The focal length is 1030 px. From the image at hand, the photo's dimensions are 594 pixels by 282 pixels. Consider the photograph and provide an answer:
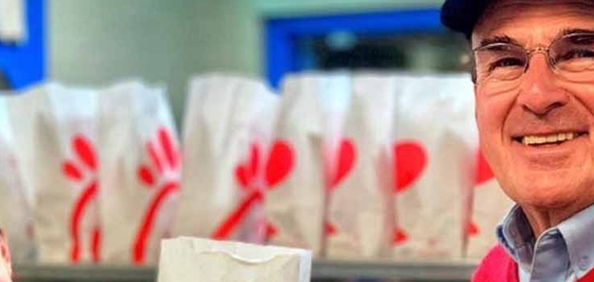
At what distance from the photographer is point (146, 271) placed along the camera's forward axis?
1883 mm

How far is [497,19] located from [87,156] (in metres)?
1.12

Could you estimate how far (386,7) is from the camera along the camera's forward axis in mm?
4801

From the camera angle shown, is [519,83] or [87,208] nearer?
[519,83]

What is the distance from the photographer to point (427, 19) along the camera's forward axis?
473 cm

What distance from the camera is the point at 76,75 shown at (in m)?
4.23

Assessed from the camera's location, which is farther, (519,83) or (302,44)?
(302,44)

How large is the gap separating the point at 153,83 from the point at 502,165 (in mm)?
3676

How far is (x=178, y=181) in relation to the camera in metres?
2.02

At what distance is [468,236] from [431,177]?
12 cm

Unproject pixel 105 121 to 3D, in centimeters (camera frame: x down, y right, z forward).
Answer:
(-4, -37, 202)

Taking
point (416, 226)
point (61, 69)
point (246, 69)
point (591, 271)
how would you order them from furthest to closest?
point (246, 69)
point (61, 69)
point (416, 226)
point (591, 271)

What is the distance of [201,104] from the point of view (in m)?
1.96

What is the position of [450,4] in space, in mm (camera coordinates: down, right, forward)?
(-150, 169, 1145)

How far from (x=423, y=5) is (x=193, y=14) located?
43.7 inches

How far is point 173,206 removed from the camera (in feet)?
6.60

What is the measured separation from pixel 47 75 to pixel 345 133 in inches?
95.6

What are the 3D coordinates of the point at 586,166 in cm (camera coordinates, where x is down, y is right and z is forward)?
(3, 30, 107)

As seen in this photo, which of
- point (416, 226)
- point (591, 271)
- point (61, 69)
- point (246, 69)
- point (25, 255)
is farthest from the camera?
point (246, 69)

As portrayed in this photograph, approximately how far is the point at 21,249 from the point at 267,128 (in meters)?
0.58

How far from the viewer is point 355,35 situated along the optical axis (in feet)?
16.4

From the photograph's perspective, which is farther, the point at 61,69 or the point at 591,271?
the point at 61,69

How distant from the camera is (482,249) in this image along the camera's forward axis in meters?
1.73
